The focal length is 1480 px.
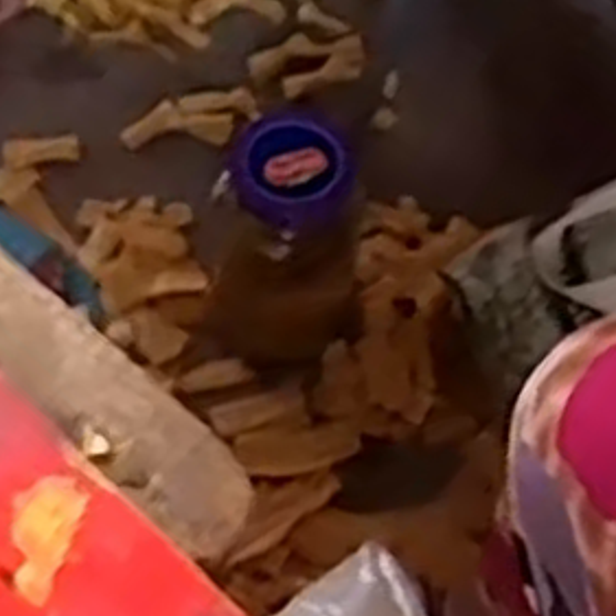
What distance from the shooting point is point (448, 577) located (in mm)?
887

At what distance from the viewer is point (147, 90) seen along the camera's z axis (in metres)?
1.07

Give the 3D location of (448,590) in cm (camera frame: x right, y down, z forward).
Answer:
(8.1, 16.3, 88.0)

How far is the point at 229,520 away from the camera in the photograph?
1.512 feet

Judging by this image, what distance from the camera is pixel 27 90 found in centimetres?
106.2

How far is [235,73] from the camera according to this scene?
3.531 feet

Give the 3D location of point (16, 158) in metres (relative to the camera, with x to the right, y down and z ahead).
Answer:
(-0.205, -0.105, 1.034)

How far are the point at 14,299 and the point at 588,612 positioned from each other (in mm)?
214

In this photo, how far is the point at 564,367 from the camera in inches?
19.97

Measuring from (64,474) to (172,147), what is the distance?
619mm

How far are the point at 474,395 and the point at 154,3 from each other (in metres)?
0.38

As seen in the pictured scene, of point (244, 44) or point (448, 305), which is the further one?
point (244, 44)

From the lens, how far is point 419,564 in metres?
0.90

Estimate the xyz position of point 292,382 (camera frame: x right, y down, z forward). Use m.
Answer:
(-0.010, 0.047, 0.951)

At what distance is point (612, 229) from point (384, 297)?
0.18 m

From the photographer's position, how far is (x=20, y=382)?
0.48 meters

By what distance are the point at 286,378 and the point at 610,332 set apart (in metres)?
0.46

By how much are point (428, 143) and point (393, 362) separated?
21.3 centimetres

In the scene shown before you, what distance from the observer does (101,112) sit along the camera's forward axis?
3.465ft
